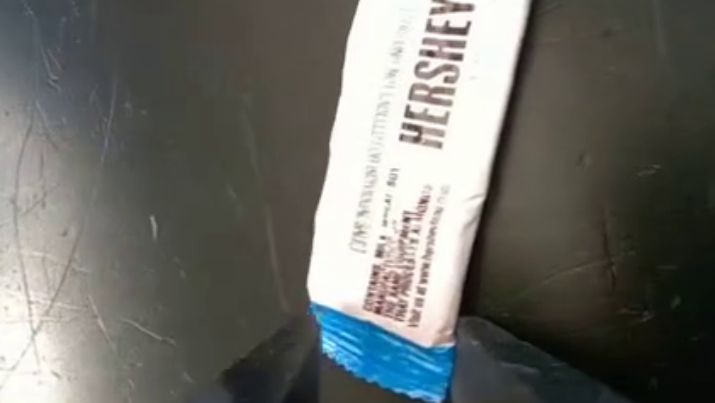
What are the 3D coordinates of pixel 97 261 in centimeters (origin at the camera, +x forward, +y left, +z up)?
(13.0, 6.3, -1.4)

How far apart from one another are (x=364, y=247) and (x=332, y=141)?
20mm

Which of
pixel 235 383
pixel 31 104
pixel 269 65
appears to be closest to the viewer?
pixel 235 383

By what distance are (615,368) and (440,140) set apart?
4.4cm

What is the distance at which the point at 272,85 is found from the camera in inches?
4.20

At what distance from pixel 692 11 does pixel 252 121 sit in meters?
0.07

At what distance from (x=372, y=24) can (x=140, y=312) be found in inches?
3.24

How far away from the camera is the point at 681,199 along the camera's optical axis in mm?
80

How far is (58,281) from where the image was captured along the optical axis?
0.14 meters

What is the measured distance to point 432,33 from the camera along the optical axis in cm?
9.0

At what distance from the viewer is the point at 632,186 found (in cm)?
8.2

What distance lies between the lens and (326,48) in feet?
0.33

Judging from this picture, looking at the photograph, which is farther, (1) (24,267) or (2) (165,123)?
(1) (24,267)

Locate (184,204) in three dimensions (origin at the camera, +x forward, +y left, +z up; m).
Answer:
(0.117, 0.038, -0.001)

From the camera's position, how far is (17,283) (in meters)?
0.14

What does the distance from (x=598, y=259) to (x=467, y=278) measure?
0.066 ft

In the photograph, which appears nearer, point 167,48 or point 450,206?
point 450,206

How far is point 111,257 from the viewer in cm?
12.8

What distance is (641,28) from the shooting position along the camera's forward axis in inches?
3.17

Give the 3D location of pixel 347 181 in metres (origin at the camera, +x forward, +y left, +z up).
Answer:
(0.098, 0.002, 0.003)

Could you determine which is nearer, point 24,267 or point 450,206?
point 450,206

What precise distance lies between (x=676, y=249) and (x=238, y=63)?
83 millimetres

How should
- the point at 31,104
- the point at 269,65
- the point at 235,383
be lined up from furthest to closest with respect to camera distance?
1. the point at 31,104
2. the point at 269,65
3. the point at 235,383
